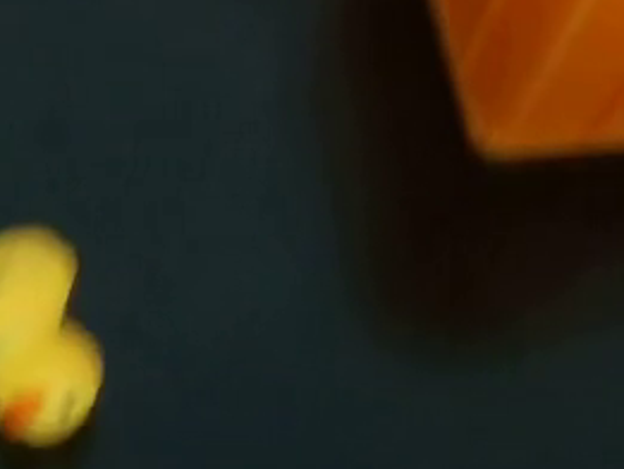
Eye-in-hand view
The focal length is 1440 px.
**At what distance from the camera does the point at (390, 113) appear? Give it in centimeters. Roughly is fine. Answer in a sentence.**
The camera's distance to the point at (390, 113) comes out to 47 cm.

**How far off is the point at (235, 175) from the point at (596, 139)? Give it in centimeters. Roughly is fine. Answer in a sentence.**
The distance separating the point at (596, 139) and the point at (235, 175) is roughly 12 cm.

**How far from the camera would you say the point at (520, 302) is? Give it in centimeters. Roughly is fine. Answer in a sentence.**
From the viewpoint of this photo, the point at (520, 302) is 45 cm away.

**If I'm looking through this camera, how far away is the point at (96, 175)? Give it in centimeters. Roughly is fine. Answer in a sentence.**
The z-distance from the camera to the point at (96, 175) is 44 cm.

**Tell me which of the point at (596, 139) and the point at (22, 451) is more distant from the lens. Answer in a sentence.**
Comparing how far the point at (596, 139) and the point at (22, 451) are from the camera, the farther is the point at (596, 139).

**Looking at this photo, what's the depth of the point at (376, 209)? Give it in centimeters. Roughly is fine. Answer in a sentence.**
From the viewpoint of this photo, the point at (376, 209) is 45 cm away.

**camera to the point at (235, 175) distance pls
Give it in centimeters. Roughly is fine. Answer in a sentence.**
The point at (235, 175) lies at roughly 45 cm from the camera.

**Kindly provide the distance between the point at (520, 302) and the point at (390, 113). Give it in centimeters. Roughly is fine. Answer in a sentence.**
The direct distance between the point at (520, 302) and the point at (390, 113) works out to 8 cm.

